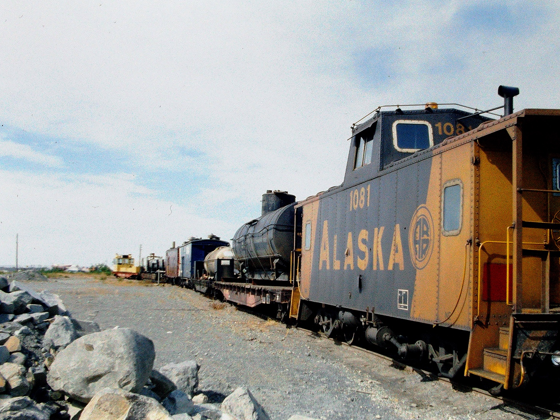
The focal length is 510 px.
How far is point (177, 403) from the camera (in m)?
5.012
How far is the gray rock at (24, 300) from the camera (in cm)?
623.8
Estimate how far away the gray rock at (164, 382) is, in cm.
510.2
